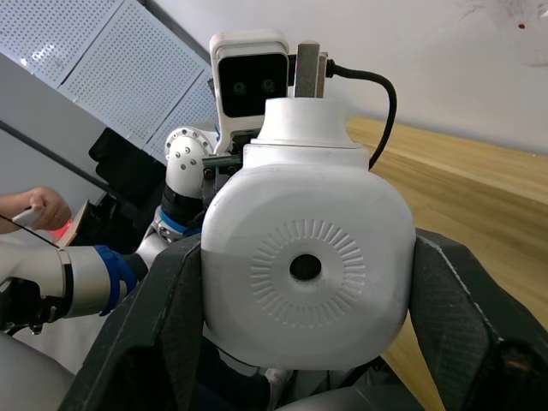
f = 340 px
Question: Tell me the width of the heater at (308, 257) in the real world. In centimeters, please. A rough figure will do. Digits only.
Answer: 6

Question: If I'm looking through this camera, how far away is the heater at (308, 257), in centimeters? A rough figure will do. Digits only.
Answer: 9

